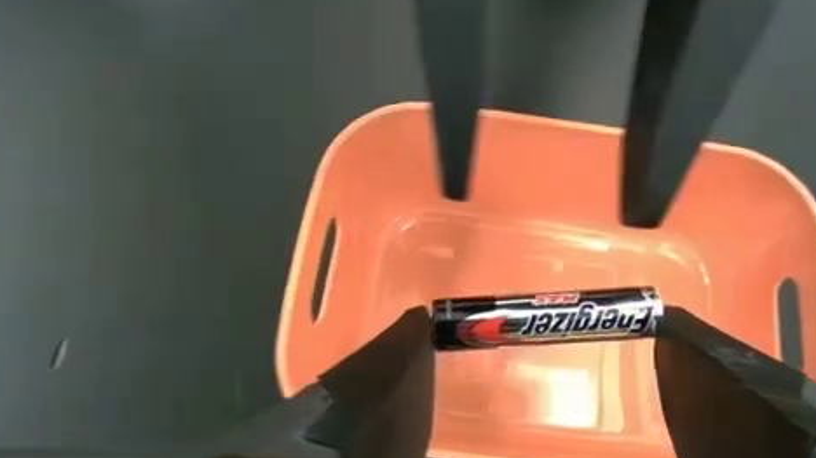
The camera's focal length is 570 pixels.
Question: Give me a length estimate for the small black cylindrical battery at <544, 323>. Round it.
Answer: About 4 centimeters, I think.

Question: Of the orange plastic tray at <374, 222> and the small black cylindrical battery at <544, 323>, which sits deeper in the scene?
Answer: The orange plastic tray.

